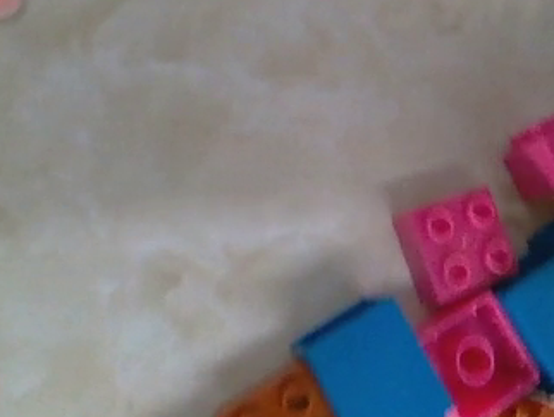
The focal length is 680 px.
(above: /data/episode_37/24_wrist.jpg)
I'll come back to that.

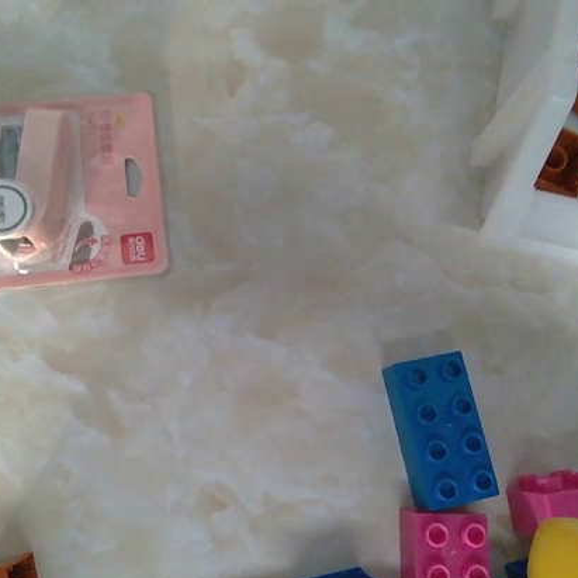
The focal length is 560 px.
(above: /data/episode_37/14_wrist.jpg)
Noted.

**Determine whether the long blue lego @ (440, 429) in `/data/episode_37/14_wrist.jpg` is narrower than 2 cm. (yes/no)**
no

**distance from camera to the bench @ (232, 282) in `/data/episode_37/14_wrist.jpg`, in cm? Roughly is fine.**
26 cm

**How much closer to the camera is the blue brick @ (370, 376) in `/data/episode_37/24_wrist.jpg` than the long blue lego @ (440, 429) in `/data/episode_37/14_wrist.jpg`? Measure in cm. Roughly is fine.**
4 cm

